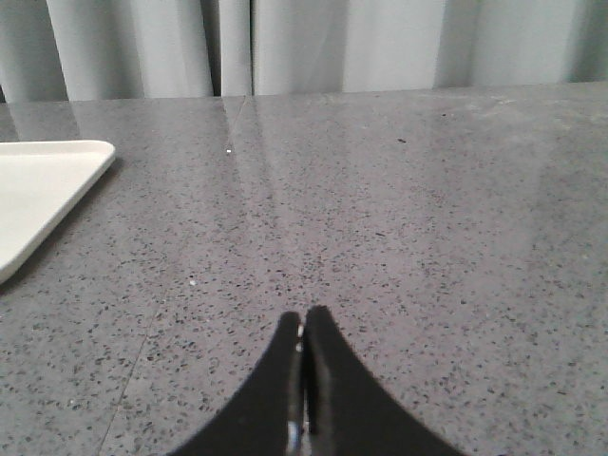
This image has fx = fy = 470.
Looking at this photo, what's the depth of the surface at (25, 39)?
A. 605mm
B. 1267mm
A. 605mm
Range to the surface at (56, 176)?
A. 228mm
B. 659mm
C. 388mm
C. 388mm
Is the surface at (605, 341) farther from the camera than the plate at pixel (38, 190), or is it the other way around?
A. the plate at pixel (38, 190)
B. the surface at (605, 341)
A. the plate at pixel (38, 190)
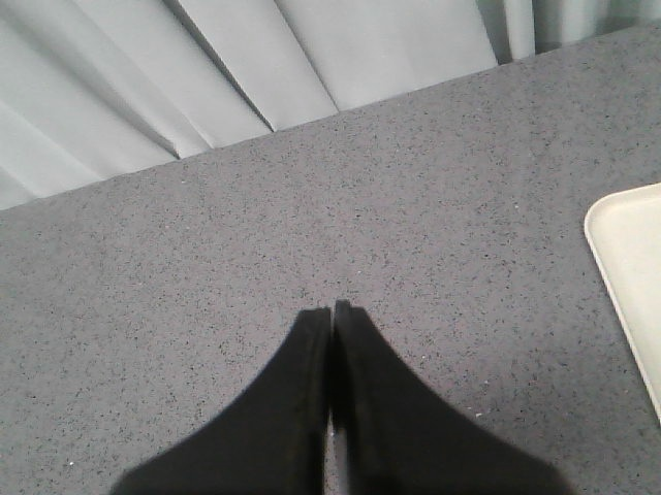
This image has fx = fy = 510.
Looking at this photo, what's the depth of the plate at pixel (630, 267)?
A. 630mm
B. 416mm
B. 416mm
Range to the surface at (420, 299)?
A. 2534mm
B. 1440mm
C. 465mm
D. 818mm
C. 465mm
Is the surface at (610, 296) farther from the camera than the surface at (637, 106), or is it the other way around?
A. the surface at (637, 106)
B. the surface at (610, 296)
A. the surface at (637, 106)
